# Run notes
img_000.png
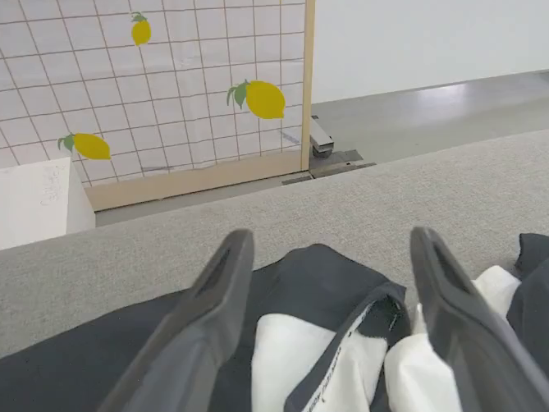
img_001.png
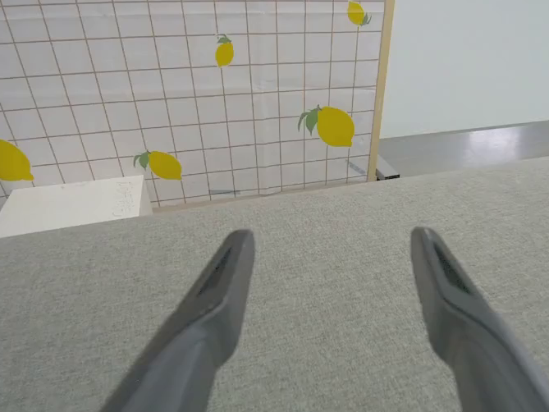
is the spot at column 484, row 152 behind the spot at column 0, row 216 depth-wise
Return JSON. {"answer": true}
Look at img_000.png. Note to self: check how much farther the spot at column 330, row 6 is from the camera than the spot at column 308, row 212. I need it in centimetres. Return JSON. {"answer_cm": 58.4}
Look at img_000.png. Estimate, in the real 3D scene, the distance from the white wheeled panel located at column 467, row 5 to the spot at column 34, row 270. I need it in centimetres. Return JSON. {"answer_cm": 117.2}
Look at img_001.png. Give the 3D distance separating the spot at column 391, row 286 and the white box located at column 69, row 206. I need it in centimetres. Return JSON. {"answer_cm": 65.1}
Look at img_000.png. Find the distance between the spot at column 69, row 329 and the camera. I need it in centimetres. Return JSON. {"answer_cm": 26.1}
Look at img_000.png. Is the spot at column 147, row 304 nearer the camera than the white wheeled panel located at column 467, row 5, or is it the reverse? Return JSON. {"answer": "spot at column 147, row 304"}
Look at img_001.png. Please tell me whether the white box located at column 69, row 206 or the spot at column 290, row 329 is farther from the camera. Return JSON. {"answer": "white box located at column 69, row 206"}
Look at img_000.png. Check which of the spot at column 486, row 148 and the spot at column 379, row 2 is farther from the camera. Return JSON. {"answer": "spot at column 379, row 2"}
